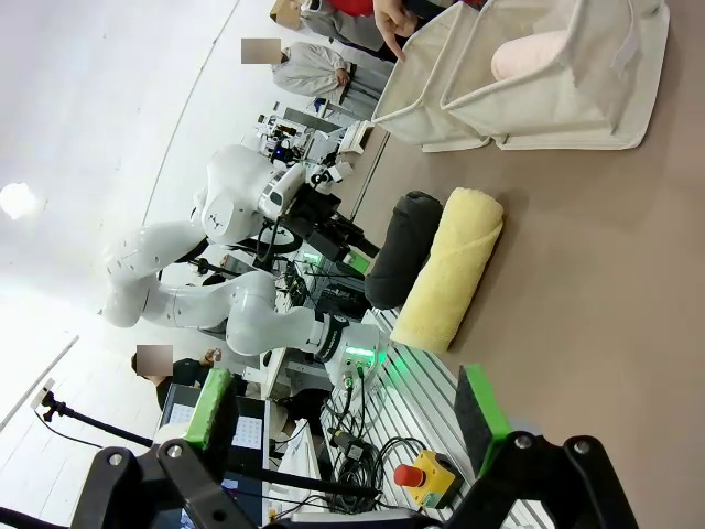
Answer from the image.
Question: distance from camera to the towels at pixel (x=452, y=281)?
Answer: 48.5cm.

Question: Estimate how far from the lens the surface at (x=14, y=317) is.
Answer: 286.9cm.

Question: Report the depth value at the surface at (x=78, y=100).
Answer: 358.5cm.

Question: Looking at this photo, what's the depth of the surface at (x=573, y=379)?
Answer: 32.0cm.

